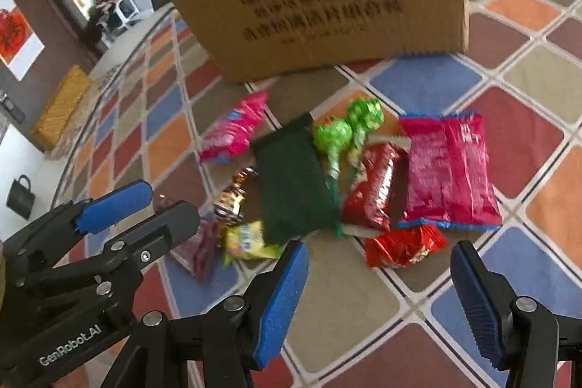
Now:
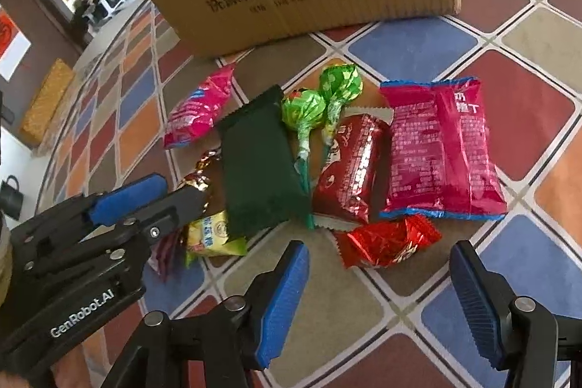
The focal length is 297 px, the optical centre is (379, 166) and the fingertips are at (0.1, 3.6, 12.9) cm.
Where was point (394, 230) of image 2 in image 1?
[410, 237]
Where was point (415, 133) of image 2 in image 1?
[428, 159]
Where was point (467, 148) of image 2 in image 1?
[470, 172]
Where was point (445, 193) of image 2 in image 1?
[452, 208]
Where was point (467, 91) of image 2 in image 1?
[471, 124]
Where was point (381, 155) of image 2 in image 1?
[401, 177]
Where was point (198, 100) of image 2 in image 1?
[235, 121]
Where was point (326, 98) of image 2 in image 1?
[353, 126]
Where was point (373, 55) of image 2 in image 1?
[391, 88]
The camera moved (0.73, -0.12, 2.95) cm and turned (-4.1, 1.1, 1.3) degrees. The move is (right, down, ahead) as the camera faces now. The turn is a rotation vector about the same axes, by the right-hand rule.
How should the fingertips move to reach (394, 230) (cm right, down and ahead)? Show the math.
In image 1: (410, 237)
Lens distortion: too large to triangulate
Depth by eye: about 11.4 cm
Right of the camera = (x - centre x) * depth / focal length = (394 - 379) * 11.4 / 297 = 0.6 cm
Down from the camera = (y - centre y) * depth / focal length = (230 - 166) * 11.4 / 297 = 2.5 cm
From the fingertips = (right, down, depth) - fingertips = (0.6, 2.5, 11.4) - (0.1, 3.6, 12.9) = (0.5, -1.1, -1.5) cm
If I closed now, would that point be between the fingertips? maybe
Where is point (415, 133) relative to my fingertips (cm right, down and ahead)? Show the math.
In image 1: (428, 159)
Lens distortion: small
Without the rotation = (428, 159) rotated by (4.1, -1.1, -1.3) degrees = (422, 137)
Parallax in x = 422 - 415 = 7 px, too small to triangulate
Depth by eye: about 13.3 cm
Right of the camera = (x - centre x) * depth / focal length = (415 - 379) * 13.3 / 297 = 1.6 cm
Down from the camera = (y - centre y) * depth / focal length = (133 - 166) * 13.3 / 297 = -1.5 cm
From the fingertips = (right, down, depth) - fingertips = (1.6, -1.5, 13.3) - (0.1, 3.6, 12.9) = (1.5, -5.1, 0.4) cm
If I closed now, would that point be between the fingertips? no
